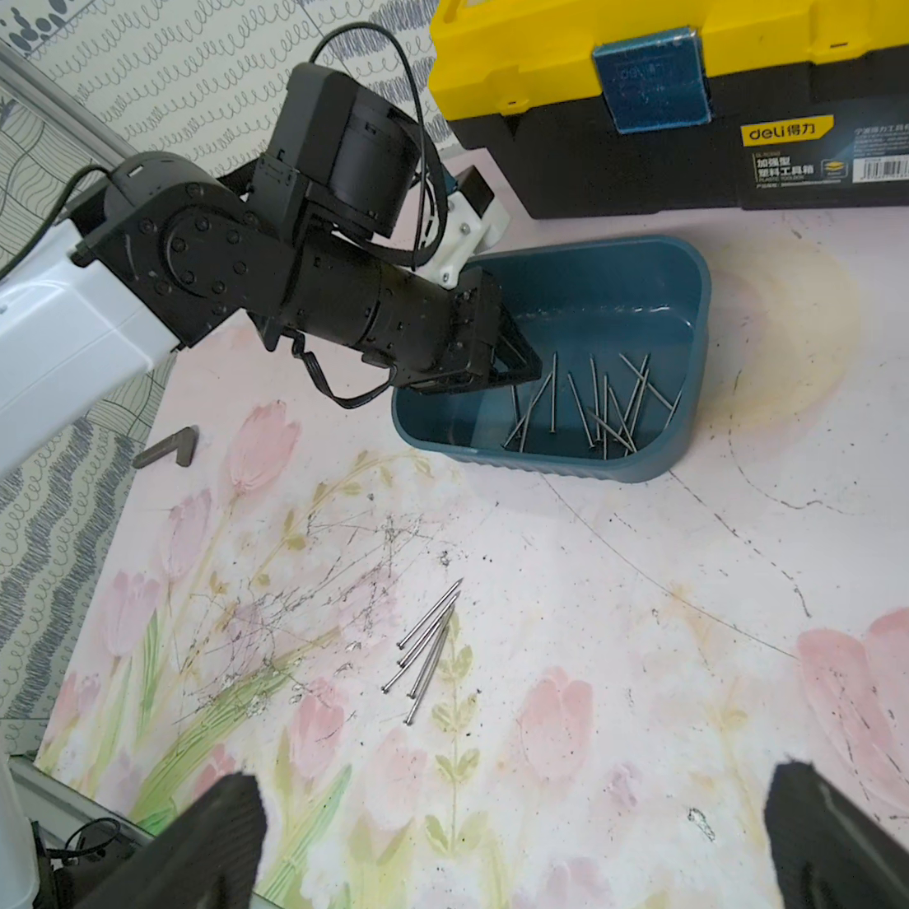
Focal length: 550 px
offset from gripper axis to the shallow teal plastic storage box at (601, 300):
right: 7.2cm, up: 1.0cm
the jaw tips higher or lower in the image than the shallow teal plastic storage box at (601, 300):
lower
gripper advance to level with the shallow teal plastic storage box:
40.8cm
